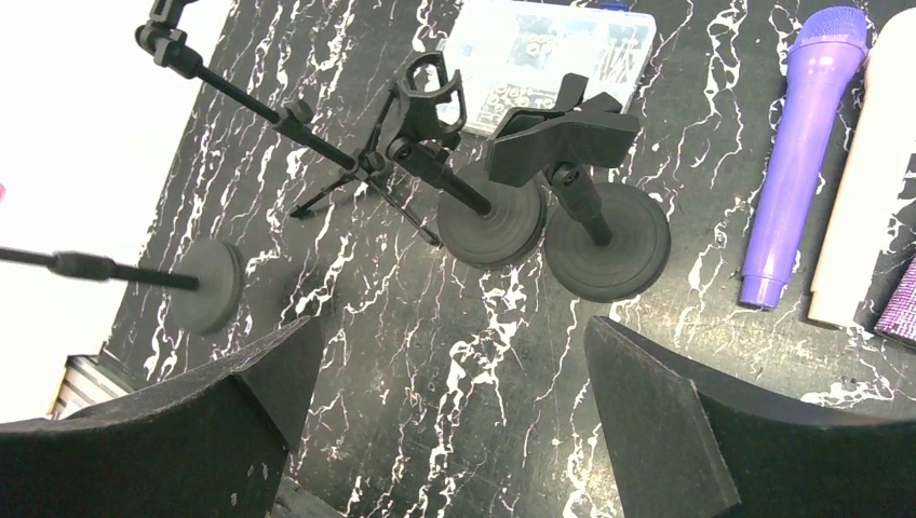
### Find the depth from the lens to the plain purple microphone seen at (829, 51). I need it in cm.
34.5 centimeters

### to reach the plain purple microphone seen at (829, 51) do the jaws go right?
yep

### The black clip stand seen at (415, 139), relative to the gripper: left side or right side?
left

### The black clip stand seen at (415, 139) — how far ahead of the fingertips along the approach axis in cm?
18.9 centimeters

